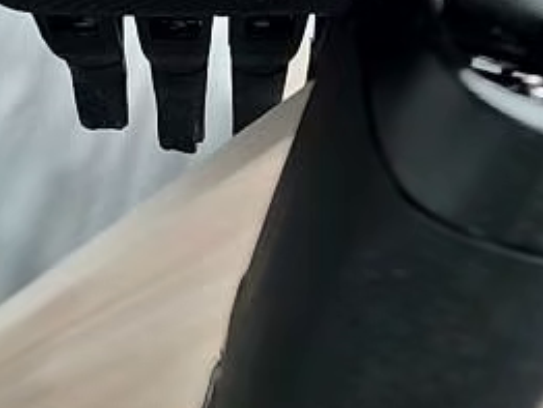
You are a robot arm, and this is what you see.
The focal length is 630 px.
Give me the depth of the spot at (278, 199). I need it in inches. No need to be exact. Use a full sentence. From where the picture was taken, the spot at (278, 199) is about 3 in away.
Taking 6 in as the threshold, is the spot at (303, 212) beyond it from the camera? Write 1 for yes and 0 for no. 0
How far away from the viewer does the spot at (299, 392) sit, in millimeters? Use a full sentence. The spot at (299, 392) appears at a camera distance of 83 mm.
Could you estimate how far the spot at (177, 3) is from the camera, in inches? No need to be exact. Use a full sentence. The spot at (177, 3) is at a depth of 3 in.
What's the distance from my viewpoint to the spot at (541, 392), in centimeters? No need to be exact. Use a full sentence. The distance between the lens and the spot at (541, 392) is 8 cm.
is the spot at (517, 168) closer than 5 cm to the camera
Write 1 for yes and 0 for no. 0
